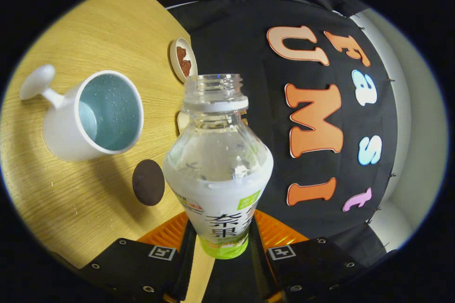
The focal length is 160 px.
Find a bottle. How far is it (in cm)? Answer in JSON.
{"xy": [219, 168], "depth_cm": 6.9}
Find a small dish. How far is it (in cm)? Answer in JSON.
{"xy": [183, 59], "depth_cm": 50.1}
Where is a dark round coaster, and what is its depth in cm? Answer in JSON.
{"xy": [148, 182], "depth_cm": 28.5}
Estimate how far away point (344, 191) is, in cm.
63.2
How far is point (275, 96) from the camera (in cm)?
62.0
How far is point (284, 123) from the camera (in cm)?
62.9
